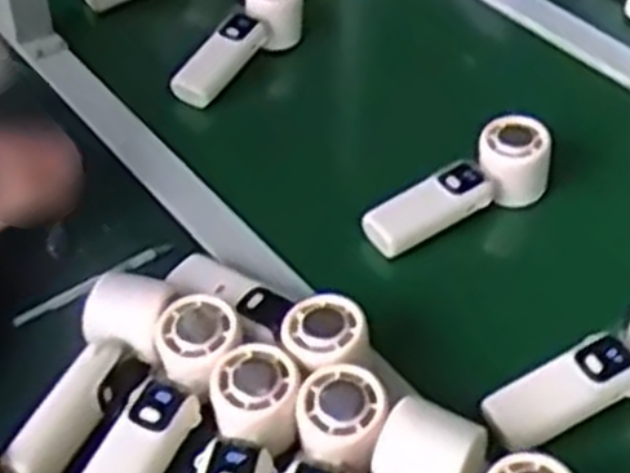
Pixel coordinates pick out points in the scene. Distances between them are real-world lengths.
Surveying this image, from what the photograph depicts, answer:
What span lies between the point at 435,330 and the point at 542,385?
0.736 feet

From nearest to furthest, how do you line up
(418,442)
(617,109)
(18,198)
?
(418,442), (18,198), (617,109)

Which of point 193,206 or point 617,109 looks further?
point 193,206

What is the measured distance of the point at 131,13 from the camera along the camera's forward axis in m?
1.091

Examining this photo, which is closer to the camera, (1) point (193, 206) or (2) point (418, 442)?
(2) point (418, 442)

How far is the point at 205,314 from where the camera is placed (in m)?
0.709

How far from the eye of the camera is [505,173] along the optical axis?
0.826 meters

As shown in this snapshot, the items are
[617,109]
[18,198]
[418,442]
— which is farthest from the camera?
[617,109]

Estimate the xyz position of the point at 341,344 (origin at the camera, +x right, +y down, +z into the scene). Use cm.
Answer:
(1.7, 7.0, 67.2)

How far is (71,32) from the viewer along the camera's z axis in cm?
105.5

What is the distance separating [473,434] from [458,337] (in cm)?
28.9

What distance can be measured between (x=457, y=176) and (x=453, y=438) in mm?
257

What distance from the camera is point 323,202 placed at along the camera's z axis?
115.0 cm

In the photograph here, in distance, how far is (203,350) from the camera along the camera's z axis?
0.680m

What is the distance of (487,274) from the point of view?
0.894 metres

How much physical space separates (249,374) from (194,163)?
1.216 ft

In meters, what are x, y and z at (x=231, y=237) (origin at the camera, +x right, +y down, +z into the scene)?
(-0.100, 0.000, 1.232)

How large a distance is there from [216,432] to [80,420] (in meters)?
0.097

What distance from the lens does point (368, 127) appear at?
1174 mm

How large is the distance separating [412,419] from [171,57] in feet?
1.803

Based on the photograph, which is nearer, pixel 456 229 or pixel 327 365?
pixel 327 365

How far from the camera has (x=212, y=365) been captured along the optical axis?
67.2 cm

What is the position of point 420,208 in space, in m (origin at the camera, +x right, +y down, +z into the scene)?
(0.083, -0.022, 0.813)
